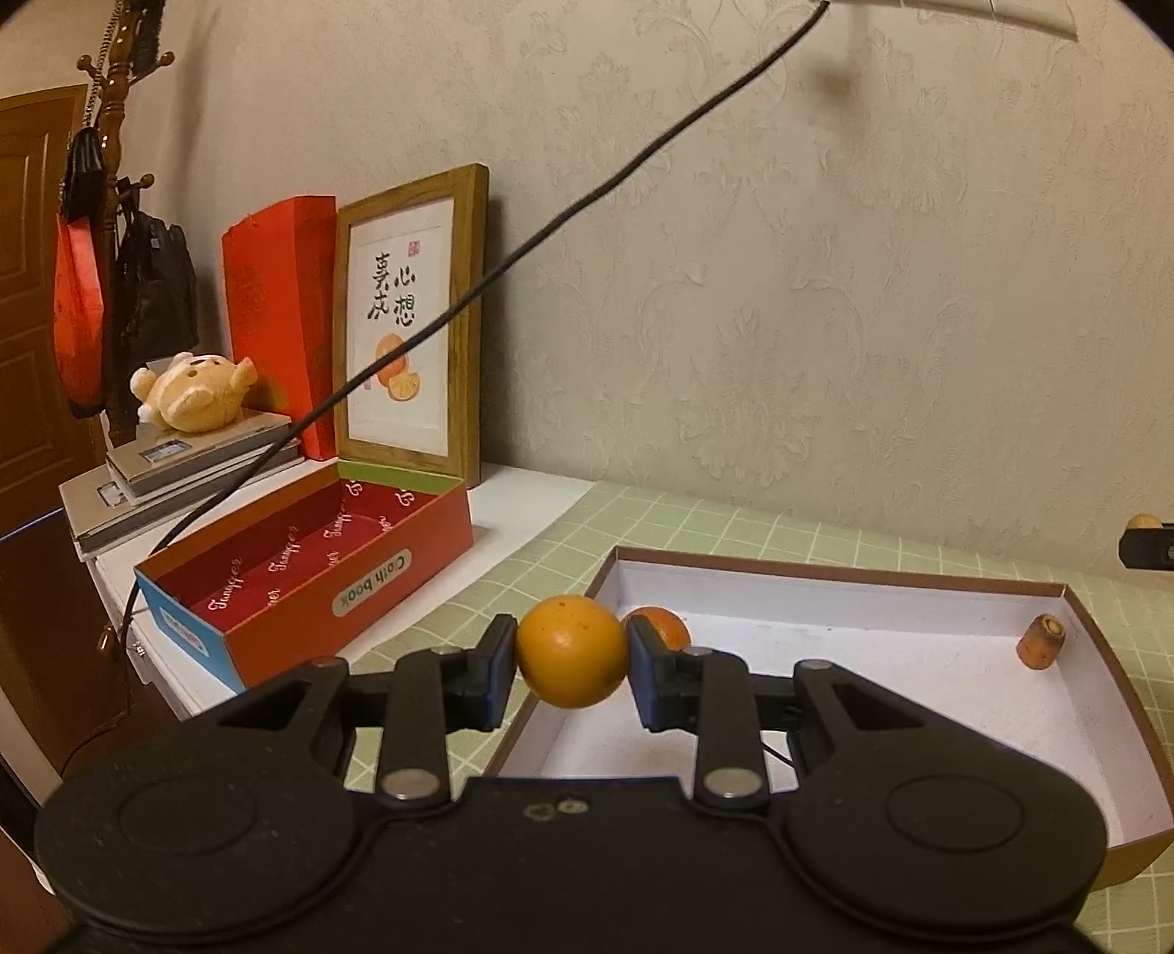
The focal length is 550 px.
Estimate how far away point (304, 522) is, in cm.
49.1
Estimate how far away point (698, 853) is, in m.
0.049
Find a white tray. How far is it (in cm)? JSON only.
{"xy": [939, 641], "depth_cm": 30.0}
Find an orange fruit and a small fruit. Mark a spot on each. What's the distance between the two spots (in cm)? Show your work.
Orange fruit: pixel (572, 647), depth: about 13.7 cm
Small fruit: pixel (405, 385), depth: about 61.3 cm
Offset across the image: about 26.4 cm
Depth offset = 61.3 - 13.7 = 47.6 cm
Distance = sqrt(offset across the image^2 + depth offset^2) = sqrt(26.4^2 + 47.6^2) = 54.4 cm
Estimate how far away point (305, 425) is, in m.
0.347
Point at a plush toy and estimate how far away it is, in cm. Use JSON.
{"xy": [197, 395], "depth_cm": 61.6}
